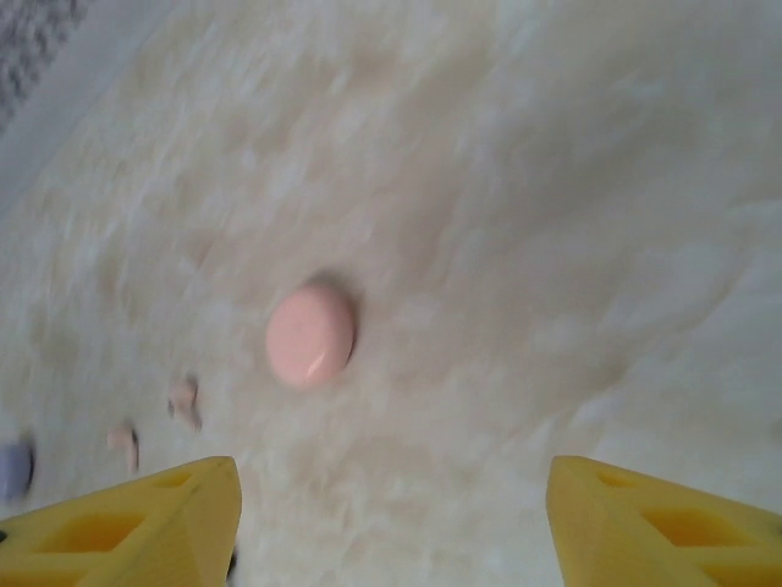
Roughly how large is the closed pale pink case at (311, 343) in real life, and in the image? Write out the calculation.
Real size ≈ 5.2 cm
Endpoints: (311, 280), (311, 387)
Size in the image = 387 − 280 = 107 px
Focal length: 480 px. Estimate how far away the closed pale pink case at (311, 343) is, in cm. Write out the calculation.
Depth = focal length × real size ÷ size in the image = 480 × 5.2 ÷ 107 = 23.3 cm
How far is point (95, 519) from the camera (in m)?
0.072
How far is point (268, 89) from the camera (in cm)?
31.2
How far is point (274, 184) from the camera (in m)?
0.290
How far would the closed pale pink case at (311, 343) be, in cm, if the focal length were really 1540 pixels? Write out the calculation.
Depth = focal length × real size ÷ size in the image = 1540 × 5.2 ÷ 107 = 74.8 cm
